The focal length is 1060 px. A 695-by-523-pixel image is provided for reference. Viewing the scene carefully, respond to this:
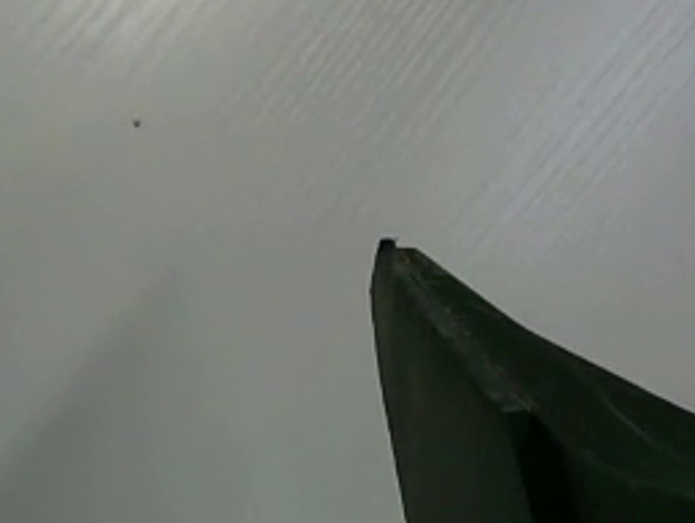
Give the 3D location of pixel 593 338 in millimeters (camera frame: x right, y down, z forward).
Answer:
(74, 22, 337)

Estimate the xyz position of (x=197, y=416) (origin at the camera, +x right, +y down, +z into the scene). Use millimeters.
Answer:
(-43, 44, 306)

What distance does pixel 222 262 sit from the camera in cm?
30.2

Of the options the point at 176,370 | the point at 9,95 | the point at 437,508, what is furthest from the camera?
the point at 176,370

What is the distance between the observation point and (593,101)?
0.33 metres

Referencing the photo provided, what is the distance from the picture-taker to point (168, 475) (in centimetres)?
30.6

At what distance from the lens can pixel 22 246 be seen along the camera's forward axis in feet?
0.94

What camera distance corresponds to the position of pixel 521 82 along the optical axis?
319mm

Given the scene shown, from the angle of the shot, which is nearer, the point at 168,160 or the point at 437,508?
the point at 437,508

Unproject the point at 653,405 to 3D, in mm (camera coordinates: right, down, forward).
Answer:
(25, 12, 95)

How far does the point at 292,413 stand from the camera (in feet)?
1.03

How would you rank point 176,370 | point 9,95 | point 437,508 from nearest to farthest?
point 437,508, point 9,95, point 176,370

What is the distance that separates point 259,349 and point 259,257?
0.087ft

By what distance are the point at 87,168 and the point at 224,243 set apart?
4.5 centimetres

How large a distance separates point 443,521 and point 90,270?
19.5 cm

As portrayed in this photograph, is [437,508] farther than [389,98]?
No

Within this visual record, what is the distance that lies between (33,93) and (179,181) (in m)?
0.05

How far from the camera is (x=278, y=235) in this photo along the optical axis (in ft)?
1.00

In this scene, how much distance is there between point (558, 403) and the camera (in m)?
0.09

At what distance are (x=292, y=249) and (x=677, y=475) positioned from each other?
23.6cm

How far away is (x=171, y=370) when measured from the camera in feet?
0.99

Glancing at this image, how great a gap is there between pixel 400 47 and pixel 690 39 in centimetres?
9.3
